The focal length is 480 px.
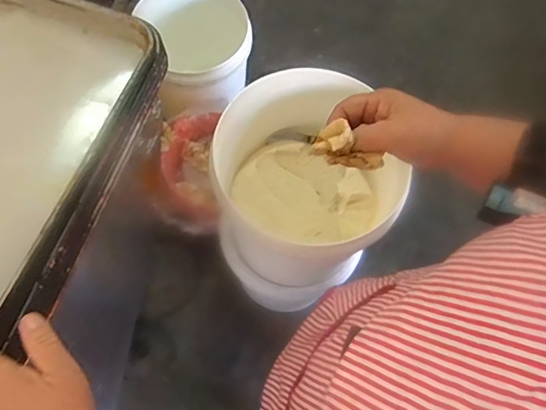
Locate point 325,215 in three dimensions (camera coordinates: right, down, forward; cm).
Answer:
(9.5, 1.9, 88.1)

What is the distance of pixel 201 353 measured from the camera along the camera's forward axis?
4.169 ft

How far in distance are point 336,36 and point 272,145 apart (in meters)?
1.028

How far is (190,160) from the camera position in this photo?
1.252 meters

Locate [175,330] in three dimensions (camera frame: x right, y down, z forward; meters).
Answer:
(-0.259, 0.332, 1.270)

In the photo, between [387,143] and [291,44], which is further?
[291,44]

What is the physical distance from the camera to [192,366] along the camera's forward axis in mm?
1264

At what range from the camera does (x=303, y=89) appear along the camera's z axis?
773mm

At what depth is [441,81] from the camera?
1847 mm

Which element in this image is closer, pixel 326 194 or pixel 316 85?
pixel 316 85

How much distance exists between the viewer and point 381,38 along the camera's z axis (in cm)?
177.1

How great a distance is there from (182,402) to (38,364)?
38.43 inches

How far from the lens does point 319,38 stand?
5.814ft

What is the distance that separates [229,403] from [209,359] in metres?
0.121

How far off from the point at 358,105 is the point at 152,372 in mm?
1036

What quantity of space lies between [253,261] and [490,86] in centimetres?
130.2

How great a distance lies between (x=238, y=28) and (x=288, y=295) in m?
0.760

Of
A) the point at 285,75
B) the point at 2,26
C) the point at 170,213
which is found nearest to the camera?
the point at 2,26

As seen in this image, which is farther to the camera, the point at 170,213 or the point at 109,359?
the point at 170,213

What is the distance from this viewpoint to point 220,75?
48.70 inches

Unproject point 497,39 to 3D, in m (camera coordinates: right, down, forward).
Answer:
(0.836, -0.616, 1.793)

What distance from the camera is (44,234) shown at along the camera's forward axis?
0.415 meters

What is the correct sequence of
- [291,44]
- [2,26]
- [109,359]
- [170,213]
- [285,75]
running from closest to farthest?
[2,26] < [285,75] < [109,359] < [170,213] < [291,44]
